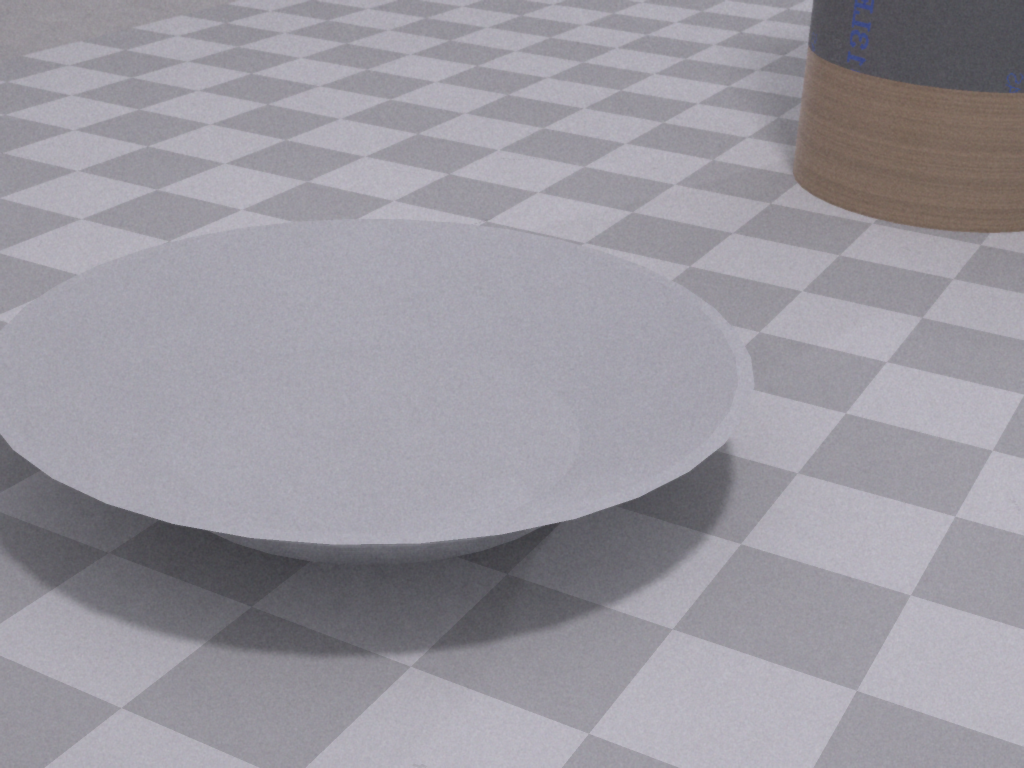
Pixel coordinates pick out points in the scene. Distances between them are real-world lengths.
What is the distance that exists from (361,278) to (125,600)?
0.376ft

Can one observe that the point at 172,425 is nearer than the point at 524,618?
No

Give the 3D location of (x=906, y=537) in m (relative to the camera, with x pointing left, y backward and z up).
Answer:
(-0.071, -0.268, -0.028)

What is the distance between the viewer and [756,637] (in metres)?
0.24

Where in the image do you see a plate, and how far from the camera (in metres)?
(369,385), 0.307 metres

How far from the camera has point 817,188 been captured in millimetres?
441

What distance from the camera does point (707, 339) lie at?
0.29m

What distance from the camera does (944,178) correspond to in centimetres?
41.4

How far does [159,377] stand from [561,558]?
9.5cm

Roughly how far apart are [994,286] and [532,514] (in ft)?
0.61

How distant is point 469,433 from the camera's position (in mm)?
290

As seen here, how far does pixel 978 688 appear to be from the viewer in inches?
9.00

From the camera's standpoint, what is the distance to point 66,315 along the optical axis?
296 millimetres

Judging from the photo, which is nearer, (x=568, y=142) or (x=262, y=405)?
(x=262, y=405)

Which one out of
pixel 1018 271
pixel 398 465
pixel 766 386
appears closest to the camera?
pixel 398 465

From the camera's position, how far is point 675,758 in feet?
0.69

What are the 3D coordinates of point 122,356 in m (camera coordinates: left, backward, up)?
(0.078, -0.297, 0.005)

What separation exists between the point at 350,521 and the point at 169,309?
0.08m
